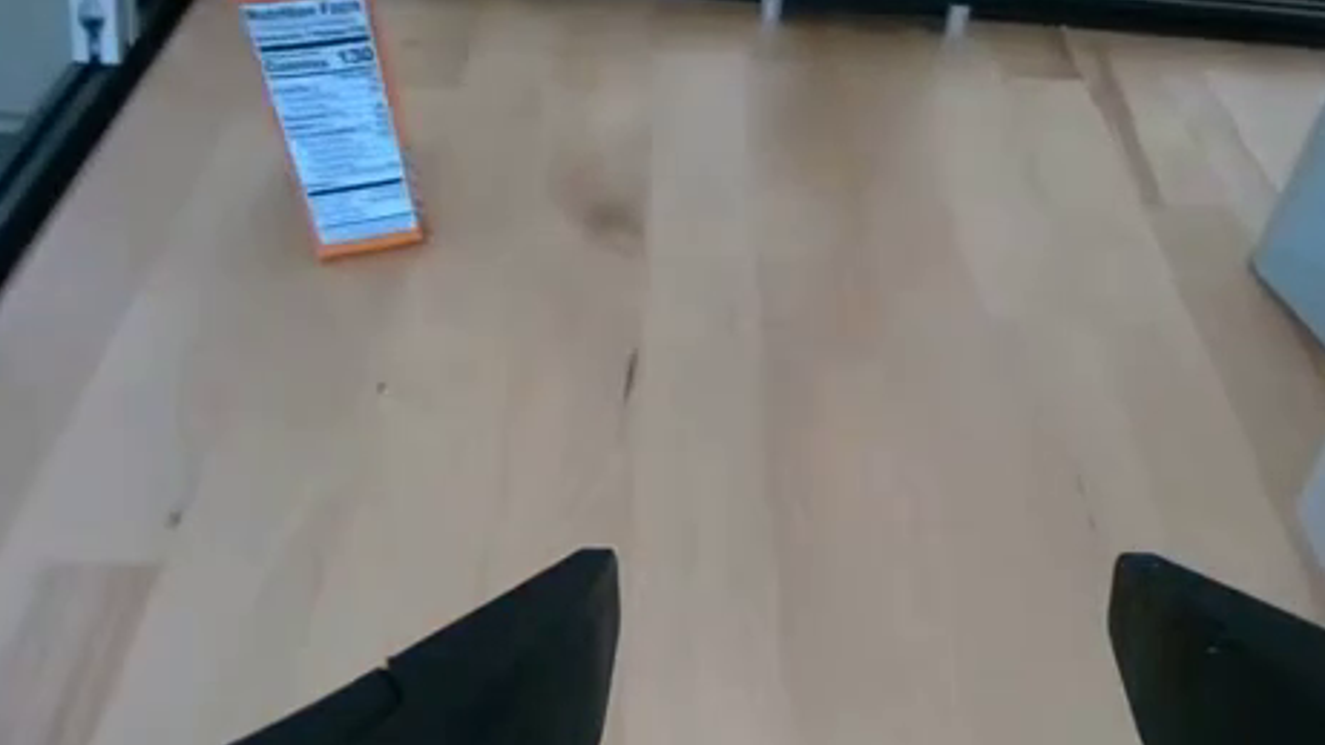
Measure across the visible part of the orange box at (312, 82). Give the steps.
Real span: about 3.9 cm
Opposite edges: (268, 96), (383, 61)
Span in pixels = sqrt((383 - 268)^2 + (96 - 61)^2) = 120 px
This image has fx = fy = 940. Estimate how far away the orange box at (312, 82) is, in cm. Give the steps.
Distance = focal length * real span / span in pixels = 940 * 3.9 / 120 = 30.6 cm
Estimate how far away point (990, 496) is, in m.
0.335
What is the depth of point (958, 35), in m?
0.531
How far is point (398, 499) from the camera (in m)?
0.306
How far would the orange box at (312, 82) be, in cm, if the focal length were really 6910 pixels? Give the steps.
Distance = focal length * real span / span in pixels = 6910 * 3.9 / 120 = 224.6 cm
